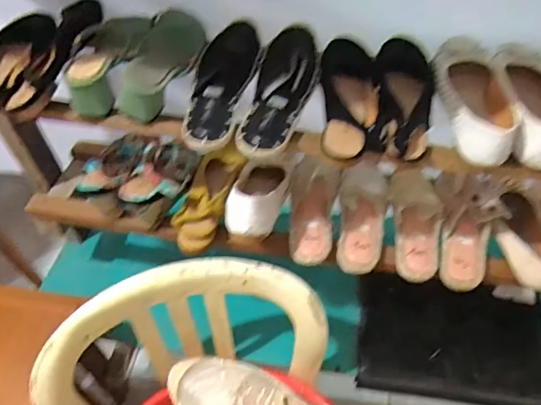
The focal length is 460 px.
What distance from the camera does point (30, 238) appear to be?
1.54 m

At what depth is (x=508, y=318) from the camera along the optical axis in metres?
0.93

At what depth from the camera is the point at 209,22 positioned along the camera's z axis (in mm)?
1049

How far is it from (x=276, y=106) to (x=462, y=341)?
697 mm

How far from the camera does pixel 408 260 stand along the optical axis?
0.72 meters

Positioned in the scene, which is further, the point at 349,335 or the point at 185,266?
the point at 349,335

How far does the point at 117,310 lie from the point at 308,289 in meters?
0.28

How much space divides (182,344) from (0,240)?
2.329ft

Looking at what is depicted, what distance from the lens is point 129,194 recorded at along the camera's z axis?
71.1cm

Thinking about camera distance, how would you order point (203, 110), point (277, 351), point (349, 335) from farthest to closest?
point (277, 351) > point (349, 335) > point (203, 110)

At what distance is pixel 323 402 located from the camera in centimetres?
80.1

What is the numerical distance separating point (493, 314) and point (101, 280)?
81.2 centimetres

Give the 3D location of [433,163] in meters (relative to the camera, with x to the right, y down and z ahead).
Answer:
(0.215, -0.052, 0.602)

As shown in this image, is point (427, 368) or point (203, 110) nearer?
point (203, 110)

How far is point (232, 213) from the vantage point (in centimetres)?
67.7

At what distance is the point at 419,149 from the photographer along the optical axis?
1.893 ft

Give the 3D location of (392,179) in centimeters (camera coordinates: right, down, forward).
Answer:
(22.2, -4.1, 82.7)

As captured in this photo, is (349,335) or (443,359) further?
(443,359)

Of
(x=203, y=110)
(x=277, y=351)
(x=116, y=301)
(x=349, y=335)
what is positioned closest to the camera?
(x=203, y=110)

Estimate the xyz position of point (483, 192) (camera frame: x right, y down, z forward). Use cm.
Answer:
(36.4, -1.7, 77.3)

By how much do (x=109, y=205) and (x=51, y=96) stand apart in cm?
20.9

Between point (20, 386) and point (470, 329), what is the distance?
2.785 feet

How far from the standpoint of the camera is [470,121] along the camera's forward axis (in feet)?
1.80
